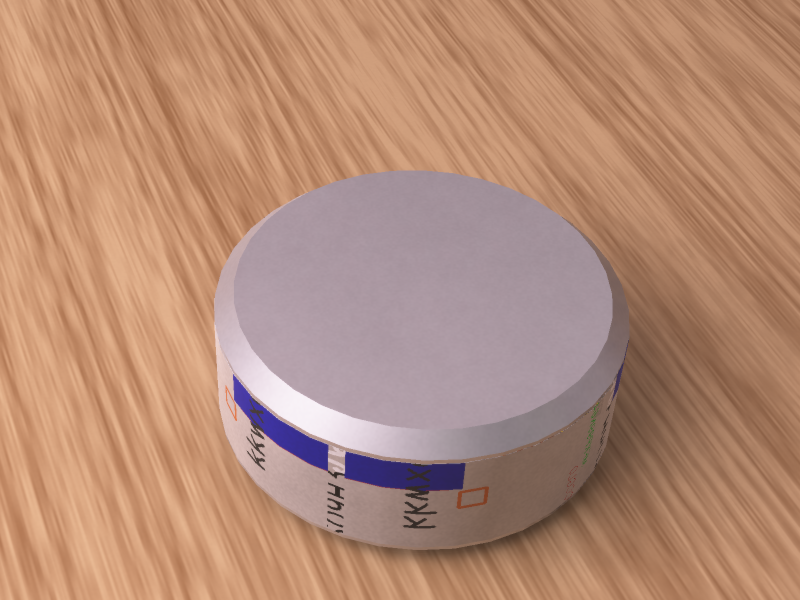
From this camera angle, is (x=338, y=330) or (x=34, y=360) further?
(x=34, y=360)

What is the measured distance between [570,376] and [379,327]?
0.039 m

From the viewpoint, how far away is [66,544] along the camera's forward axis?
0.288 meters

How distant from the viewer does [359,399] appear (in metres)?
0.273

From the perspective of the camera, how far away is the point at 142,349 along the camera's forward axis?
0.328 meters

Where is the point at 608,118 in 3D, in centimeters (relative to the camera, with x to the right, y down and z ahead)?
(5.7, -5.0, 40.1)

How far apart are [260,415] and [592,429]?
65 mm

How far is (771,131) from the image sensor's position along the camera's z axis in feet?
1.312

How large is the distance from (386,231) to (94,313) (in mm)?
75

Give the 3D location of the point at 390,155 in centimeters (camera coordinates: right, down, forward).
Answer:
(-0.3, -3.8, 38.4)

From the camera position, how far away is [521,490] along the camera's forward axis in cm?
28.1

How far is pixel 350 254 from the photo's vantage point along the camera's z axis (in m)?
0.302

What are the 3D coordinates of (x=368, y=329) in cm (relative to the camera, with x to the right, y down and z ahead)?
(-0.6, 0.6, 28.6)

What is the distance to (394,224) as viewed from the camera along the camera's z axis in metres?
0.310

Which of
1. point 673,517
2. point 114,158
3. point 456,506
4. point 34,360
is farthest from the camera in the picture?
point 114,158

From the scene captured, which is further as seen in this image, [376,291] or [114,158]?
[114,158]

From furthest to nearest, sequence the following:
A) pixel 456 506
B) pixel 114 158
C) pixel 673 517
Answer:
1. pixel 114 158
2. pixel 673 517
3. pixel 456 506

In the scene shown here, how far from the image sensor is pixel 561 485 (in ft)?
0.949

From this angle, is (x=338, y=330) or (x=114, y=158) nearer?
(x=338, y=330)

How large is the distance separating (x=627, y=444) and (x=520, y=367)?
46mm

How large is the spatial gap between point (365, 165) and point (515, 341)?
0.359 ft

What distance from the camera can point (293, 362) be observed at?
0.279 m
